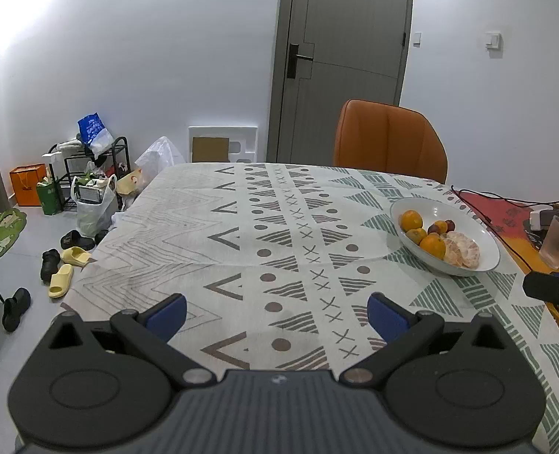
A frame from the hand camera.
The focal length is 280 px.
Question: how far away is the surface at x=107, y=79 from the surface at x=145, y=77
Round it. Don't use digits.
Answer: Twenty-nine centimetres

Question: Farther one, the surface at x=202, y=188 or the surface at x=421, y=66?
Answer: The surface at x=421, y=66

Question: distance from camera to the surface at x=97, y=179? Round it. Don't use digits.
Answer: One hundred forty-four centimetres

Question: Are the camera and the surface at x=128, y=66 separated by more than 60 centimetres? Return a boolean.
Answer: True

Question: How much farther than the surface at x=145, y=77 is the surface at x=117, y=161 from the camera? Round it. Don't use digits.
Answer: Twenty-three centimetres

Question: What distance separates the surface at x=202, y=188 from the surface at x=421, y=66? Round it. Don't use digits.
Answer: One hundred sixty-four centimetres

